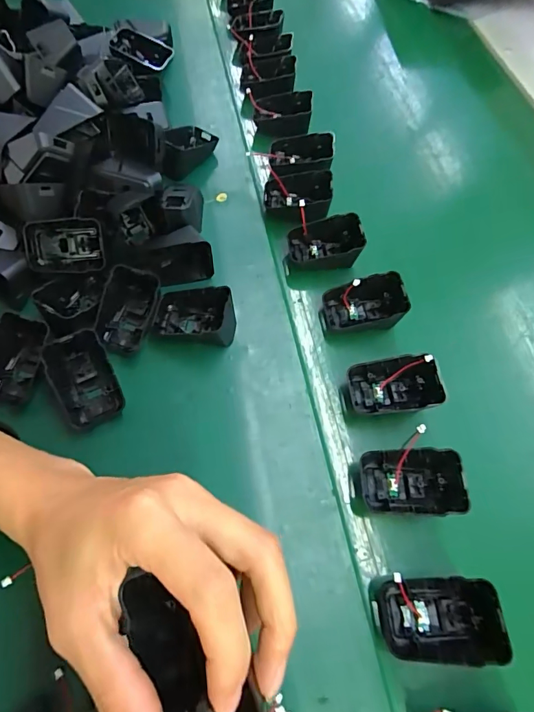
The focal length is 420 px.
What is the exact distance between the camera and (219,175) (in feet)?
1.488

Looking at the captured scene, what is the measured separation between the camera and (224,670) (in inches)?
6.03

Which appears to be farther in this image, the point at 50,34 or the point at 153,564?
the point at 50,34

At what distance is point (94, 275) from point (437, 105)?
56.3cm

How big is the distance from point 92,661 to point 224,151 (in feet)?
1.504

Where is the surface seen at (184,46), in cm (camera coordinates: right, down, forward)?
(-11.4, -42.3, 54.5)

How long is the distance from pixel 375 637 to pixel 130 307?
11.90 inches

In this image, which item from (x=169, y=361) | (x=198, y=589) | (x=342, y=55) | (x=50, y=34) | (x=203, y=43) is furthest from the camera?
(x=342, y=55)

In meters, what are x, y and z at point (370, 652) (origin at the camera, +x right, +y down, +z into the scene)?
(0.065, 0.189, 0.293)

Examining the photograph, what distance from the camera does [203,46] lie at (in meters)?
0.544

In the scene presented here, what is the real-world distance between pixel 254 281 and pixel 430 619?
0.945ft

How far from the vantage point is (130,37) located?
46.9 centimetres

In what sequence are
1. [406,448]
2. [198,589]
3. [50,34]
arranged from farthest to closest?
1. [50,34]
2. [406,448]
3. [198,589]

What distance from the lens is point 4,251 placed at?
1.152 feet

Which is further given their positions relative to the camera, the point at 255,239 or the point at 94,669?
the point at 255,239

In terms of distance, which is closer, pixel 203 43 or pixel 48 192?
pixel 48 192

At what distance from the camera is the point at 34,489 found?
0.704 ft

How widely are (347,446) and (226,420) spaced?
98mm

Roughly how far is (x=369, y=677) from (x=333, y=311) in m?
0.265

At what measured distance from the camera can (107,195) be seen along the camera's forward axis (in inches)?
14.71

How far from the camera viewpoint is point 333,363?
0.381 m

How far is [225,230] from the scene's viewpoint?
423 millimetres

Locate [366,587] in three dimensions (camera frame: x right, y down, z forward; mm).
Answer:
(67, 158, 309)
